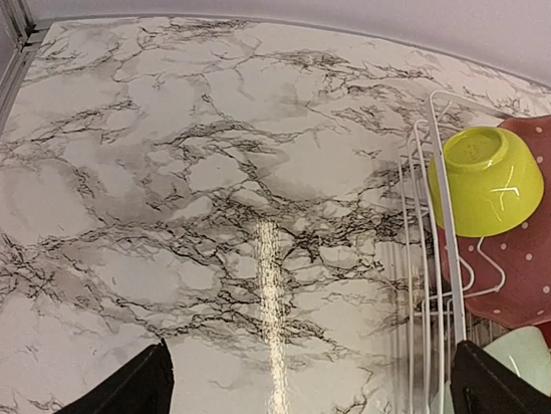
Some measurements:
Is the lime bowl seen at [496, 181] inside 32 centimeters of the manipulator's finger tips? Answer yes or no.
Yes.

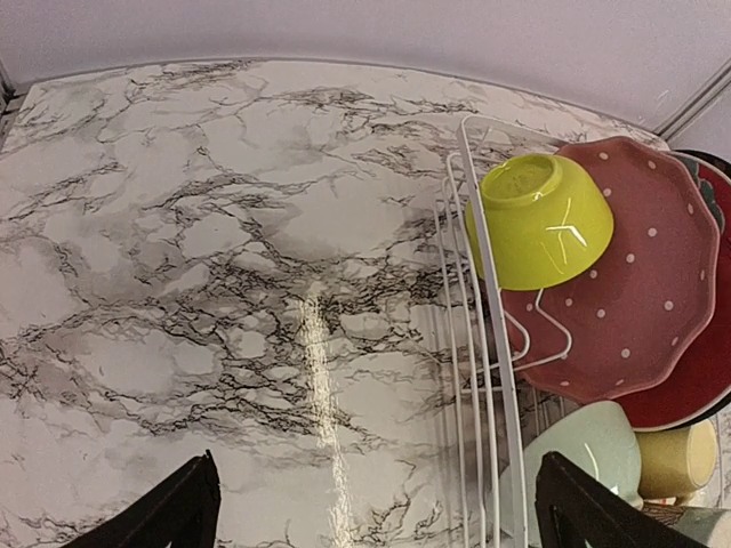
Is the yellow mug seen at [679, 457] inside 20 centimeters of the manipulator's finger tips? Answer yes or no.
No.

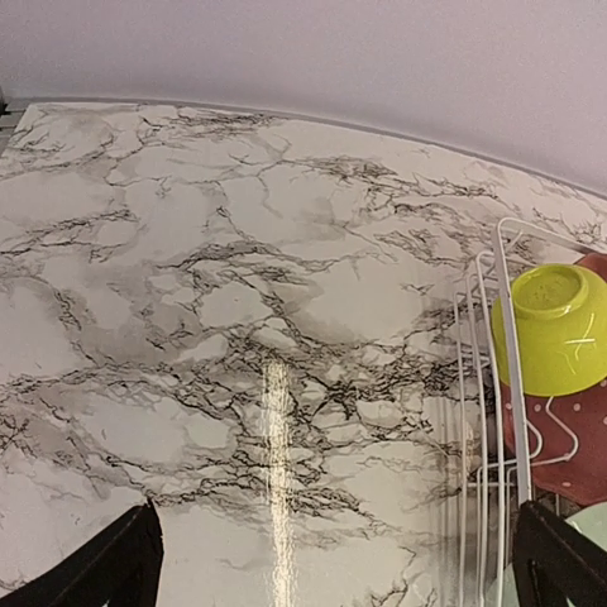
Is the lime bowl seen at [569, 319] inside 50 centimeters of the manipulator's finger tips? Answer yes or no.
Yes.

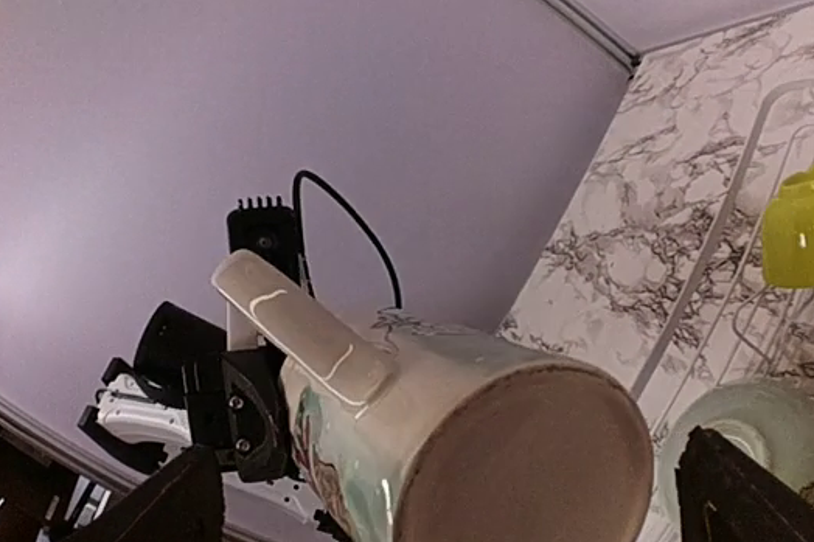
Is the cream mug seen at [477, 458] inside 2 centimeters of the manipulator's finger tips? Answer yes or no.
Yes.

